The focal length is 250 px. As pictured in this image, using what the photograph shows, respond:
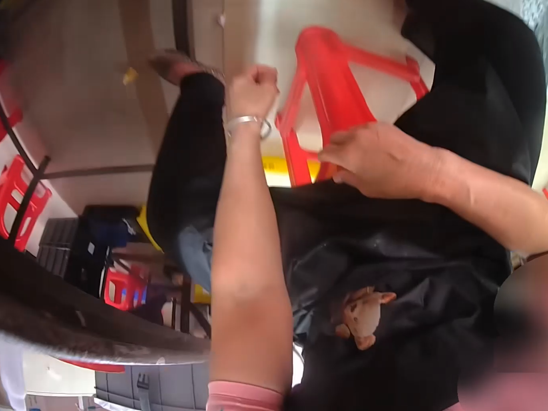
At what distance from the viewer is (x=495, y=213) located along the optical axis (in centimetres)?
15.6

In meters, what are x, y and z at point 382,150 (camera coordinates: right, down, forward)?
(0.097, -0.051, 0.203)

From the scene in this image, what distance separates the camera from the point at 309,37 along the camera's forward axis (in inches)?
20.65

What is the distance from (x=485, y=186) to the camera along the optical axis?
0.514 ft

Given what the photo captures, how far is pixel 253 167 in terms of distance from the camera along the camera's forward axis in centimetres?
29.1

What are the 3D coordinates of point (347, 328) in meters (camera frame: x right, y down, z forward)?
(0.071, 0.126, 0.220)

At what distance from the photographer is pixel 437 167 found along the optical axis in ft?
0.580

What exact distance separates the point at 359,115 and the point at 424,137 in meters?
0.200

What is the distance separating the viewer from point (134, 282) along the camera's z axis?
7.013ft

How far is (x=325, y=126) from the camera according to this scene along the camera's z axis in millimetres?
427

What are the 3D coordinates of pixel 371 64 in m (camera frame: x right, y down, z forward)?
(0.225, -0.352, 0.500)

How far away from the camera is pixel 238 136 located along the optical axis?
296mm

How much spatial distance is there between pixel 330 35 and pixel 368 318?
0.610m

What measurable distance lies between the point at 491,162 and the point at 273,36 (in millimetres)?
658

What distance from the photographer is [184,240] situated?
294mm
